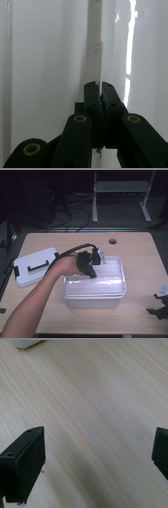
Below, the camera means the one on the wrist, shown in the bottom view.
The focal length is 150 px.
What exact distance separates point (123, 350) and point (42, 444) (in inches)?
5.99

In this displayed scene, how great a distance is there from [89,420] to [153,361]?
104 millimetres

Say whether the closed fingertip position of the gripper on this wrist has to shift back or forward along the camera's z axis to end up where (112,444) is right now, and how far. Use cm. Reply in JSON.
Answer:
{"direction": "forward", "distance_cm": 3.7}

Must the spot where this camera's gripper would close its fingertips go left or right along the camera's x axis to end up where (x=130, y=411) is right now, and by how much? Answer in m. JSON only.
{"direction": "right", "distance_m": 0.040}

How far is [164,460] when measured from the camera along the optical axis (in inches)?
3.47

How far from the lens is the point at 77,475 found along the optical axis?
0.140m

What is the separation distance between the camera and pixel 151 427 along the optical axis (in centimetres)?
15.5

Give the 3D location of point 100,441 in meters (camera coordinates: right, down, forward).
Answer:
(0.016, 0.017, 0.150)

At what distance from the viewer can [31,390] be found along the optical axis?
16.2 cm

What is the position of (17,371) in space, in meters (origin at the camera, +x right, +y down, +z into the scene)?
(-0.074, -0.059, 0.168)

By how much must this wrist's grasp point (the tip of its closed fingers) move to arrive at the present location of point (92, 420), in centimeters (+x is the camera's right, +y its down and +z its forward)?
(0.0, -1.0, 4.3)

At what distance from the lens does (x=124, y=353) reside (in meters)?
0.179

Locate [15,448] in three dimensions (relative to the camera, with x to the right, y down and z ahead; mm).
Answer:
(-31, 11, 69)

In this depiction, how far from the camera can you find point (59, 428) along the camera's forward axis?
0.499ft

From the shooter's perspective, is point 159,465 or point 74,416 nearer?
point 159,465

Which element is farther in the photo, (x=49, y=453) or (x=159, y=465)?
(x=49, y=453)

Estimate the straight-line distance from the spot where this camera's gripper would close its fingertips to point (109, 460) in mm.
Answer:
45

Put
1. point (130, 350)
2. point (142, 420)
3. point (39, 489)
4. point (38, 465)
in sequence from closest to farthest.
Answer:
1. point (38, 465)
2. point (39, 489)
3. point (142, 420)
4. point (130, 350)

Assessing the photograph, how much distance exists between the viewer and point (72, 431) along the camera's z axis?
151 millimetres

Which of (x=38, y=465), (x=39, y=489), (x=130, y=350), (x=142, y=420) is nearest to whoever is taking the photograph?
(x=38, y=465)

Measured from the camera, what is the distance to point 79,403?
0.160 metres

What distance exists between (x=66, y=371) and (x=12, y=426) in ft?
0.271

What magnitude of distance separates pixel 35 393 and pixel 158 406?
132mm

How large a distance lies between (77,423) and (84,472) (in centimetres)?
4.8

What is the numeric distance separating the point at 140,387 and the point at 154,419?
39 millimetres

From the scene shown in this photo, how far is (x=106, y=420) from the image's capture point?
155mm
